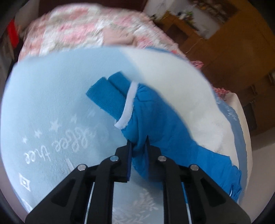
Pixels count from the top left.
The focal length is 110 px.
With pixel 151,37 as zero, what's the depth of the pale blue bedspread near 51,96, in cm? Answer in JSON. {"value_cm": -81.5}
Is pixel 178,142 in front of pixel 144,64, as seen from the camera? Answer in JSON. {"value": true}
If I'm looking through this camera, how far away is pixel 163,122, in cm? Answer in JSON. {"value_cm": 14.5}
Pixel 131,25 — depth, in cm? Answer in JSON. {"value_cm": 88.9}
